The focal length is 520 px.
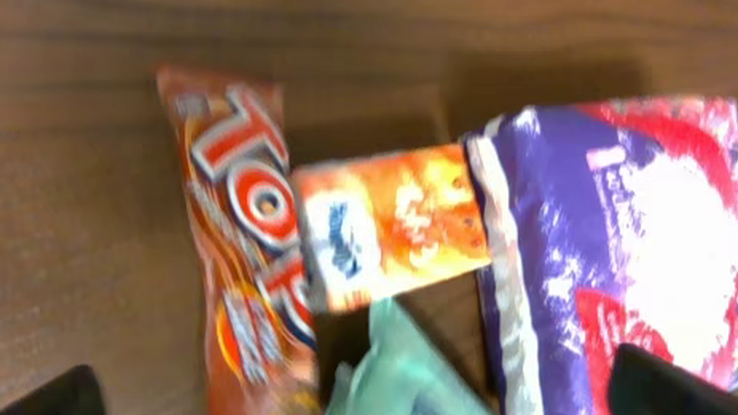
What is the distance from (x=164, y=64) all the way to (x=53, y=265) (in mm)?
83

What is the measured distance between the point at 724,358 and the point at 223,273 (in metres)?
0.20

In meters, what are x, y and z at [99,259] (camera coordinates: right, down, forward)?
(-0.095, 0.018, 0.177)

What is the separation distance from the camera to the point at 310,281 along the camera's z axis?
7.04 inches

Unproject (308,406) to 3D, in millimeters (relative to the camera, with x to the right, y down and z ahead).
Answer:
(-20, 67, 172)

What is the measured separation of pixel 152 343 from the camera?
0.18 meters

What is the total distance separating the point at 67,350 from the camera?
170 mm

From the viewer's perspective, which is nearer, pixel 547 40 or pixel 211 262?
pixel 211 262

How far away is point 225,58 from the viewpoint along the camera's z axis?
0.662 feet

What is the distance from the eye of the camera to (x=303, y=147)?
8.30 inches

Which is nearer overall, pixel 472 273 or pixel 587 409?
pixel 587 409

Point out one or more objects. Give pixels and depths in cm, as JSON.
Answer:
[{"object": "bag", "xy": [635, 260], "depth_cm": 19.8}, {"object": "small packet", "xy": [392, 222], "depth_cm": 19.0}]

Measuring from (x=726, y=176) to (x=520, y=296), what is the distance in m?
0.10

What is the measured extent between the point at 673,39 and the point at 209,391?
310mm

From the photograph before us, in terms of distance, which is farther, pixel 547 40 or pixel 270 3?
pixel 547 40

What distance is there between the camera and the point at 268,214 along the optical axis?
0.555 ft

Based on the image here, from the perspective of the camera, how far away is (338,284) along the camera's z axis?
17.9 centimetres

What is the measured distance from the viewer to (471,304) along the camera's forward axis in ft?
0.77
